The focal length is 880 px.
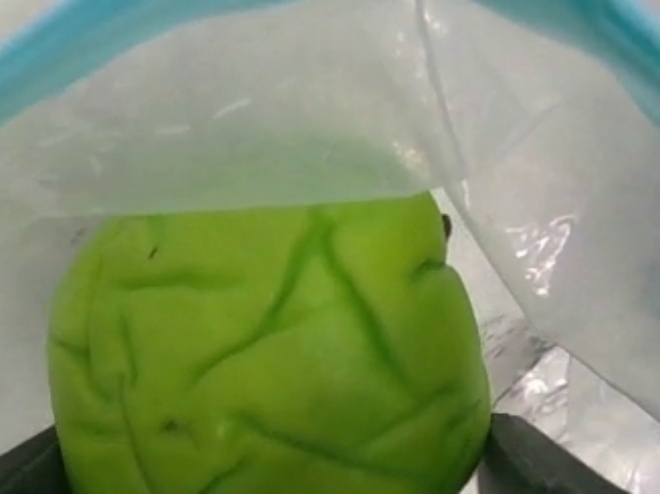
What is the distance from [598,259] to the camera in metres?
0.185

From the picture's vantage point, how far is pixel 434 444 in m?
0.114

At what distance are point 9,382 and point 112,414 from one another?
0.066m

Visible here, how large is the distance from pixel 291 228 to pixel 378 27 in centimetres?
6.2

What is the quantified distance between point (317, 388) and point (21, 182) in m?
0.076

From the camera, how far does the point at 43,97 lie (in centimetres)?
14.9

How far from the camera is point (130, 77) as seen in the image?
153 millimetres

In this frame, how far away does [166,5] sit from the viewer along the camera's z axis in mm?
149

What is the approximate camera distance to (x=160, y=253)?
0.373 ft

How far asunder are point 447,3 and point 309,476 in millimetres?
92

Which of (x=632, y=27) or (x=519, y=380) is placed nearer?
(x=632, y=27)

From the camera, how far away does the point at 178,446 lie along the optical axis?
4.29 inches

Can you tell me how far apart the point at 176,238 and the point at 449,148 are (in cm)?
7.5

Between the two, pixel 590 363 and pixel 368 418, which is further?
pixel 590 363

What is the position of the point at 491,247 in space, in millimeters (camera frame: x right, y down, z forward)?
(34, 0, 184)

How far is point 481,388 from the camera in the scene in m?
0.124

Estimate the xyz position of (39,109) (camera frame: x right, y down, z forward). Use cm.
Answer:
(-4.9, -2.3, 15.1)

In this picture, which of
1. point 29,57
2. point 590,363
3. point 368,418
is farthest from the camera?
point 590,363

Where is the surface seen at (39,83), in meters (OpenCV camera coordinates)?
(-0.049, -0.027, 0.149)

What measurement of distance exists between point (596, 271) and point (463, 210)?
1.30 inches

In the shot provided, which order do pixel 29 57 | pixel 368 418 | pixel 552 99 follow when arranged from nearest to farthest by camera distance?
pixel 368 418 < pixel 29 57 < pixel 552 99

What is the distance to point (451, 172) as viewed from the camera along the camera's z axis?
17.5 cm

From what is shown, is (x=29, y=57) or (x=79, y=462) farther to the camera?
(x=29, y=57)
